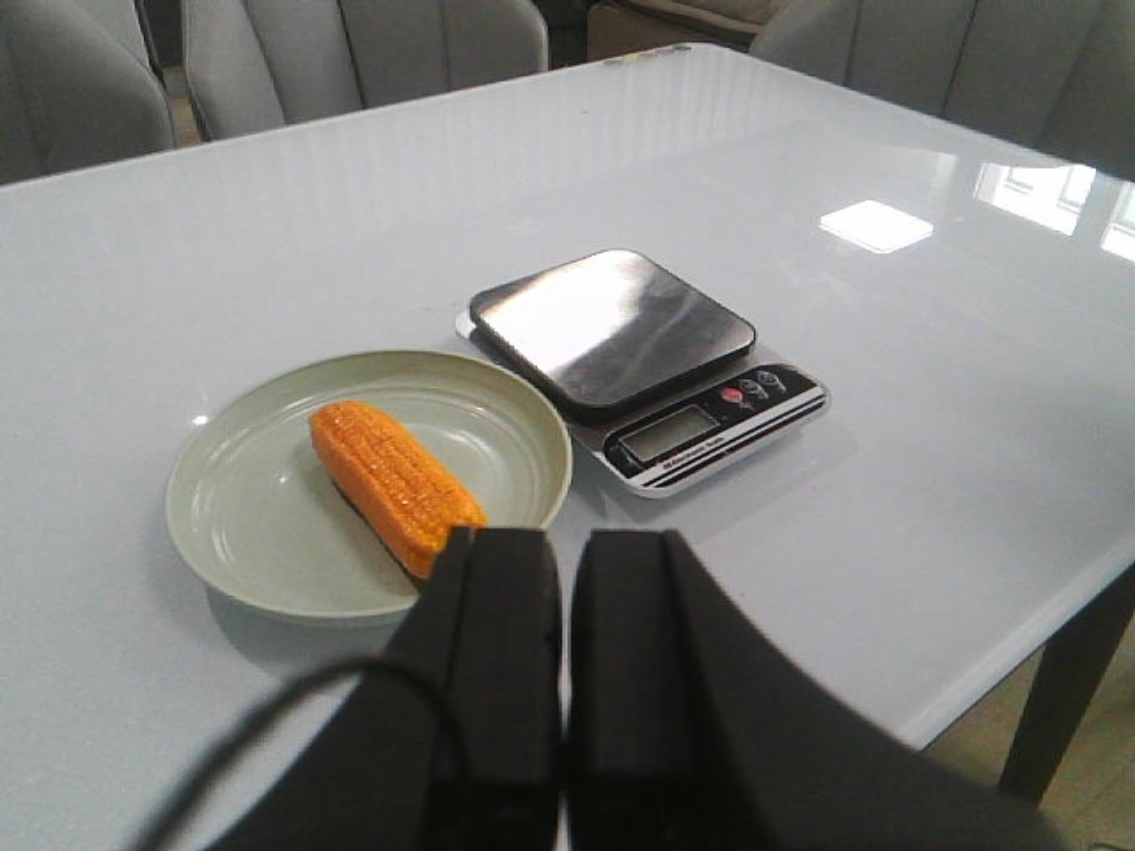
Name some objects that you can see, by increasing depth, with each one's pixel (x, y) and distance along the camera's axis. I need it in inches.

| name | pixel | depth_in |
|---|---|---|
| light green plate | [252, 509] | 16.9 |
| digital kitchen scale | [667, 387] | 18.9 |
| gray chair | [78, 85] | 37.1 |
| gray chair | [1056, 77] | 39.3 |
| gray chair | [252, 64] | 42.2 |

